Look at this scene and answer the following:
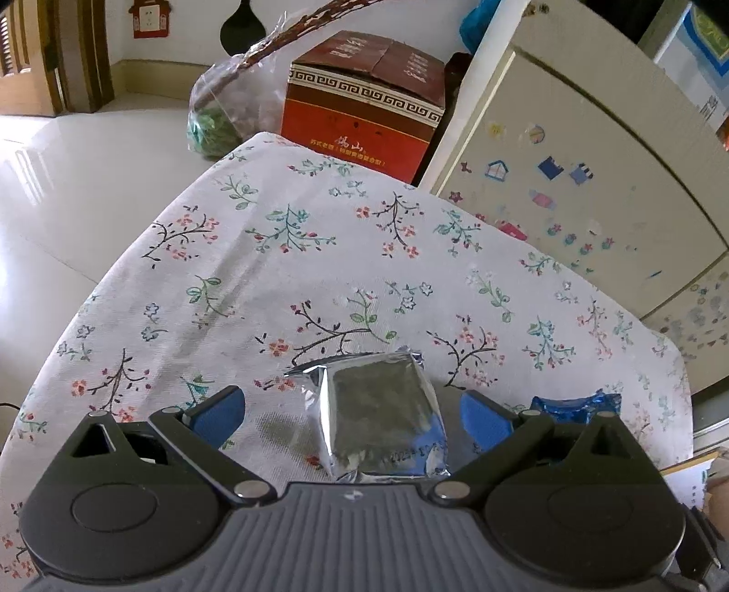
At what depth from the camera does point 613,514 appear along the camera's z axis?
42mm

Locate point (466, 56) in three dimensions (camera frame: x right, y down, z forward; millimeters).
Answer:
(208, -472, 468)

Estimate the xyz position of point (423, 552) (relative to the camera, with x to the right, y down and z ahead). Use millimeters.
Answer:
(11, 39, 45)

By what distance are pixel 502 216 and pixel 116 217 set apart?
0.637 metres

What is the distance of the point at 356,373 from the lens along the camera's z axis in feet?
0.438

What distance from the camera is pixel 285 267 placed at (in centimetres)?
20.2

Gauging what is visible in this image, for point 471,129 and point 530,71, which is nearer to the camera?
point 530,71

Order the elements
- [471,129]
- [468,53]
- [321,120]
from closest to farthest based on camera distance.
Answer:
1. [471,129]
2. [321,120]
3. [468,53]

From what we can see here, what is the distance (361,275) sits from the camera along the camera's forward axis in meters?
0.210

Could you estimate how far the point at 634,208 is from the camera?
0.194 m

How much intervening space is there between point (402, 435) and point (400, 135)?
15.96 inches

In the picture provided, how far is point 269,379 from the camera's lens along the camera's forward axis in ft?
0.545

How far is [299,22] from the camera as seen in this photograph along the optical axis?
0.428 metres

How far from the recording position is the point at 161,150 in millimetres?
618

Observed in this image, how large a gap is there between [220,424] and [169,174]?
66.4cm

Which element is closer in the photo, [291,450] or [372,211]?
[291,450]

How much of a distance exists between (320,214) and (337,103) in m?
0.260

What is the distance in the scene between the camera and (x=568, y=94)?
15.6cm

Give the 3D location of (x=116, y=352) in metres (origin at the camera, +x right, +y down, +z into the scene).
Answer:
(-0.129, 0.022, 0.151)

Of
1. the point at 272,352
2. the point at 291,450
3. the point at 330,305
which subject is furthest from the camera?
the point at 330,305

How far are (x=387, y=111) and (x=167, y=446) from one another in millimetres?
436

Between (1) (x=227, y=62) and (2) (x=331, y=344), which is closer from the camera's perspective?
(2) (x=331, y=344)

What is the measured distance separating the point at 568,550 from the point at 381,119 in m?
0.460
